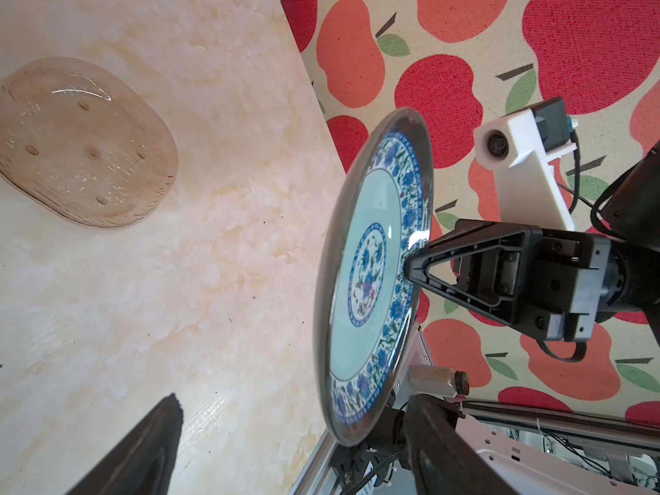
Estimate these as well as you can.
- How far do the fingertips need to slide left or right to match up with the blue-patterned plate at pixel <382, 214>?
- 55 mm to the right
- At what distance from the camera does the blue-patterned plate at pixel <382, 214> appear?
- 168 mm
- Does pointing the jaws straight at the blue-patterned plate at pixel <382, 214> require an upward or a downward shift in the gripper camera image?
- Up
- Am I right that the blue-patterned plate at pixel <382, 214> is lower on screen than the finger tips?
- No
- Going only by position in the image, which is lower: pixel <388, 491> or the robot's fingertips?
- Pixel <388, 491>
